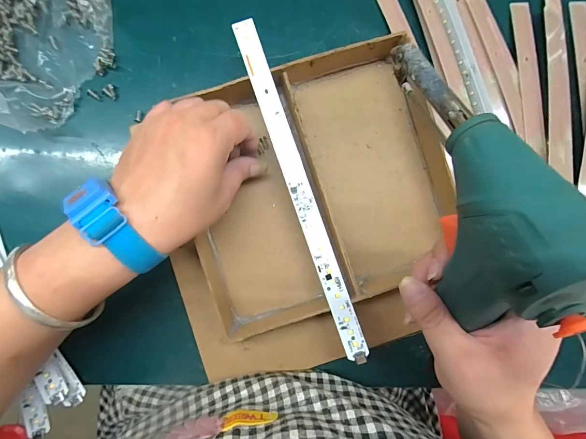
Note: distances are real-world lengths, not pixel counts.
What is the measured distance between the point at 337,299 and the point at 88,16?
1.074ft

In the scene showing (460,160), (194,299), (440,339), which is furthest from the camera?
(194,299)

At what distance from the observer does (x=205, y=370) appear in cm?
28.1

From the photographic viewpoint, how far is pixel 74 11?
288mm

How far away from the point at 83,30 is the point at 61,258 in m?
0.233

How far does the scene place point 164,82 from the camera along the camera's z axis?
0.968 feet

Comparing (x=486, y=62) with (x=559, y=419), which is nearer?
(x=486, y=62)

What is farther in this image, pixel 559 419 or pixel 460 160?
pixel 559 419

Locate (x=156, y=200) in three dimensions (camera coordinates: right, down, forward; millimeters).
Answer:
(-82, -11, 189)

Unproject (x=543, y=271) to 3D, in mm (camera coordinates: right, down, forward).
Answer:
(91, 19, 114)

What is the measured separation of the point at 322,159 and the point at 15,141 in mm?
278

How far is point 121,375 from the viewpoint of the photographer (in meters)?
0.281

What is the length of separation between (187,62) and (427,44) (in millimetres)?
226

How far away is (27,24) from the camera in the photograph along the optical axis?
28.3 cm

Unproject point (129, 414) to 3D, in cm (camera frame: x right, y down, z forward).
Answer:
(-15.1, 18.0, 29.2)

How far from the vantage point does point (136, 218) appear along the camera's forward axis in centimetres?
18.8

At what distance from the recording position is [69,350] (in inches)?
10.79

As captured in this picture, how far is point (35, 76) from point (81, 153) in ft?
0.262

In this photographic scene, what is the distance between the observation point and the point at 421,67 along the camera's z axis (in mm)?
192

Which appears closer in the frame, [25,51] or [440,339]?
[440,339]

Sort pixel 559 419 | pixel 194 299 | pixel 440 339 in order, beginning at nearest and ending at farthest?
pixel 440 339
pixel 194 299
pixel 559 419

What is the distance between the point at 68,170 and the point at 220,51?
0.180 metres

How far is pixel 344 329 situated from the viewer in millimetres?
250
